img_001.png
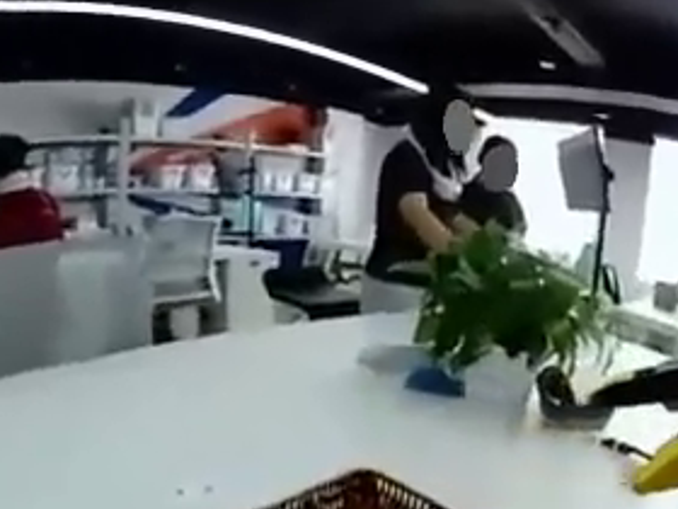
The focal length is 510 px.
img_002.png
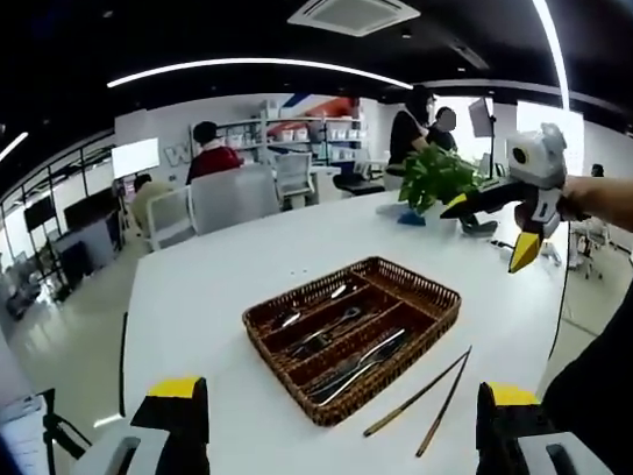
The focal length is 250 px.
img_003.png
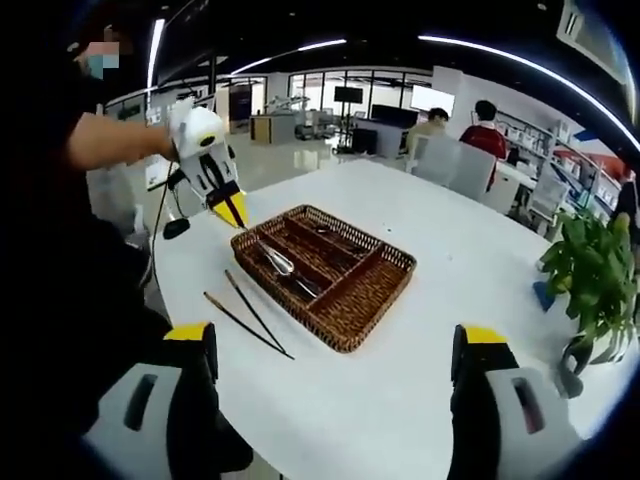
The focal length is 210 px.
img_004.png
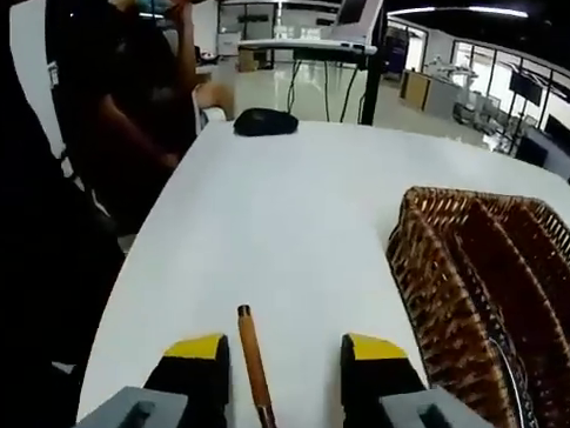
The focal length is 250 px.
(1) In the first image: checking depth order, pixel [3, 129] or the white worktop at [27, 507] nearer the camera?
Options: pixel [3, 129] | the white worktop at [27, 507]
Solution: the white worktop at [27, 507]
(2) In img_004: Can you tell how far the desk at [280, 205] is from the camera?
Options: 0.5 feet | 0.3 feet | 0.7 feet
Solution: 0.7 feet
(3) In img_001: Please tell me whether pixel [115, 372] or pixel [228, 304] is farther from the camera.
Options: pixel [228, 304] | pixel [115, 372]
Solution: pixel [228, 304]
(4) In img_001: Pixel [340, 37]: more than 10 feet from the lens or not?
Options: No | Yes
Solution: Yes
